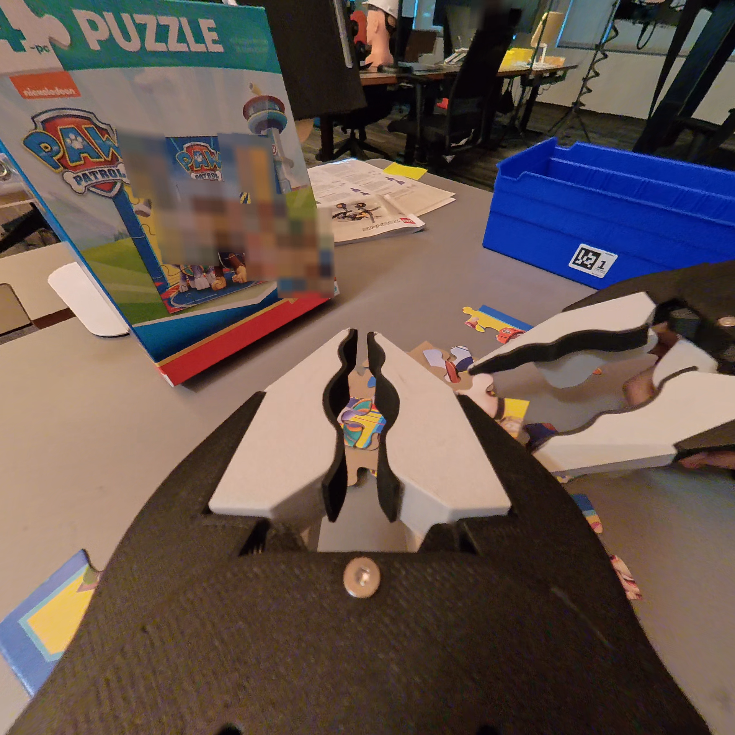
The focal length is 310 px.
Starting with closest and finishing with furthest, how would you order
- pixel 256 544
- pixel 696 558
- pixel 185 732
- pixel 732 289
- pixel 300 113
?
pixel 185 732
pixel 256 544
pixel 732 289
pixel 696 558
pixel 300 113

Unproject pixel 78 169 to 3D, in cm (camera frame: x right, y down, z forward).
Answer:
(-16.1, -11.0, 17.1)

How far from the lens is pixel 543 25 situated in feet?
9.030

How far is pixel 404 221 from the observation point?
0.462 m

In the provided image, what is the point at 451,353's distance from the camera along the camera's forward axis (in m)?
0.291

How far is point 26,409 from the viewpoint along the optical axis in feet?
0.769

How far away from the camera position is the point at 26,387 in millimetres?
247

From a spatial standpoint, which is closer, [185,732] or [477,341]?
[185,732]

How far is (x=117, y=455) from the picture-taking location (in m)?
0.214

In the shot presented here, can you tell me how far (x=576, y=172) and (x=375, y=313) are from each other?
0.422 metres

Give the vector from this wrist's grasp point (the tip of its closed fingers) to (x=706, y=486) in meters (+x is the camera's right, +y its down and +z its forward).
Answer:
(0.239, 0.098, 0.064)

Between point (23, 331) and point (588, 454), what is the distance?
1.520 ft

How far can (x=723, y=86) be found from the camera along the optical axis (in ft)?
12.619

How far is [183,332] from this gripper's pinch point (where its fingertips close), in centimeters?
16.0

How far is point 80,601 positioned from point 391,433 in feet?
0.664

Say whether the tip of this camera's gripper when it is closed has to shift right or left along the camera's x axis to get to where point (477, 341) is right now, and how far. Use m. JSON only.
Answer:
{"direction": "right", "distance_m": 0.110}

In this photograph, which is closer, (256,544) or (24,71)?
(256,544)

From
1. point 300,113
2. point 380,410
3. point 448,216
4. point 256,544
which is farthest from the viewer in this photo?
point 448,216

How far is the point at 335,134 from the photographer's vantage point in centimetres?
290.8

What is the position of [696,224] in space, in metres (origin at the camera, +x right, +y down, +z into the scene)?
(0.307, -0.134, 0.288)

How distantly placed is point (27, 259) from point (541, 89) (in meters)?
6.069

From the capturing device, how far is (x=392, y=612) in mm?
46

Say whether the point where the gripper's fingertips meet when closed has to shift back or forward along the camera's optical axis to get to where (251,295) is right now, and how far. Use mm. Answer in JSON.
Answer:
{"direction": "forward", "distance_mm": 110}

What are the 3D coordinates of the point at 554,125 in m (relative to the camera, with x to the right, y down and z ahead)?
(2.504, -3.242, 4.129)

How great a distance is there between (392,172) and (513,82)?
5.215 meters

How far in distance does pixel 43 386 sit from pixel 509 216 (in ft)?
1.668

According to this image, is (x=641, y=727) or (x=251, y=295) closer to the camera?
(x=641, y=727)
